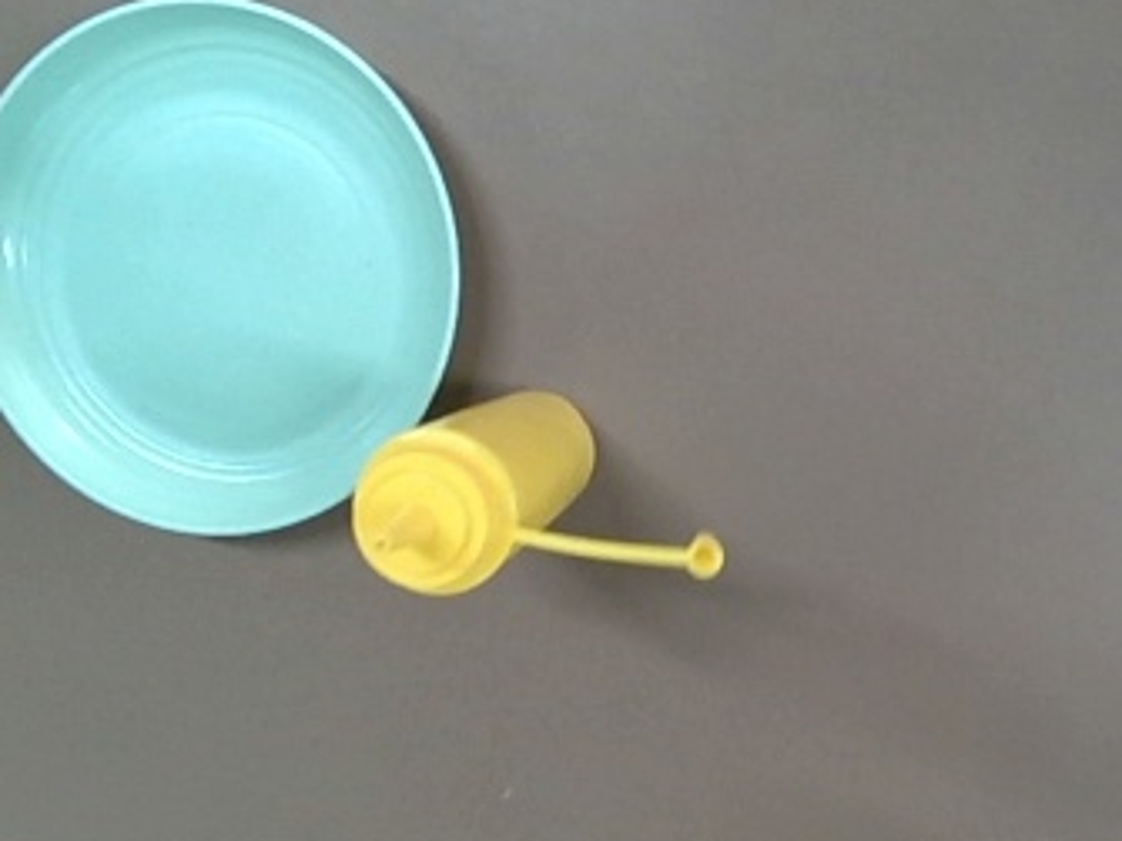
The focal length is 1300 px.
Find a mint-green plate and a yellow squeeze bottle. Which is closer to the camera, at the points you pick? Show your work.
Mint-green plate: at (209, 229), depth ~ 49.8 cm
Yellow squeeze bottle: at (467, 487), depth ~ 35.3 cm
Depths: 35.3 < 49.8
Answer: yellow squeeze bottle
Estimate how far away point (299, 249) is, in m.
0.495
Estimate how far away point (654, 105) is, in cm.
47.6
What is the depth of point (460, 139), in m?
0.486
